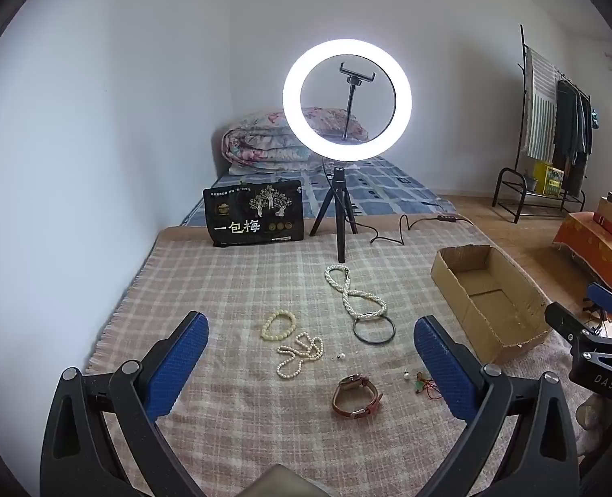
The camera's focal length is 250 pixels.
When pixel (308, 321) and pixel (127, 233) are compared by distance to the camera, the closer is pixel (308, 321).
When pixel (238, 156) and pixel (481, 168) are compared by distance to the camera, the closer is pixel (238, 156).
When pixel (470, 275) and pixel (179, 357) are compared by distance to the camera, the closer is pixel (179, 357).
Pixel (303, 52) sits 126.8 cm from the camera.
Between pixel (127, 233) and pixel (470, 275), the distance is 78.2 cm.
